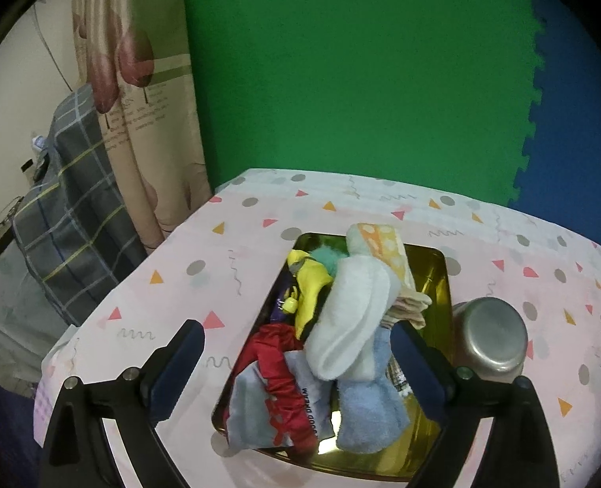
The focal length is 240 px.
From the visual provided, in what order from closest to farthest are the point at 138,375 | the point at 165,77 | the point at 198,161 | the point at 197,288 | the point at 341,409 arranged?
the point at 138,375
the point at 341,409
the point at 197,288
the point at 165,77
the point at 198,161

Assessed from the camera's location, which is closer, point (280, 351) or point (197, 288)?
point (280, 351)

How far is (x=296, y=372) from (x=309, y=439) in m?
0.056

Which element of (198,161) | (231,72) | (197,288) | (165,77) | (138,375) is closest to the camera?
(138,375)

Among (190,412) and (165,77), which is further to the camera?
(165,77)

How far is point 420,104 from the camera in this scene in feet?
1.187

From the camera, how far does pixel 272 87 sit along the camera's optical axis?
458 mm

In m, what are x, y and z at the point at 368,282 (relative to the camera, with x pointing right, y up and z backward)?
(0.040, -0.022, -0.137)

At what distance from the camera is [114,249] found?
58.9 cm

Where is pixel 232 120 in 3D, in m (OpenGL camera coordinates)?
(-0.172, 0.320, -0.552)

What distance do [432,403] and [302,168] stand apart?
551mm

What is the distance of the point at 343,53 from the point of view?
356 mm

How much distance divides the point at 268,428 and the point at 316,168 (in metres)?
0.513

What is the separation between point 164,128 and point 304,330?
47.0cm

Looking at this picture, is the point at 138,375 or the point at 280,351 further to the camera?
the point at 280,351

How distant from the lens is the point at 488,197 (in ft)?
1.294

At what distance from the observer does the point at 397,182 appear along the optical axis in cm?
46.5

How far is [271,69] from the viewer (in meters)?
0.430

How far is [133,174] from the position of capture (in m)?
0.401

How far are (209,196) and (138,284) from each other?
0.380 metres

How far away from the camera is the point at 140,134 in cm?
35.2

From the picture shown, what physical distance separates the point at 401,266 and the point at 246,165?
531 millimetres

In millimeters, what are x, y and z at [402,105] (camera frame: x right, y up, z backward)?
(193, 264, -378)
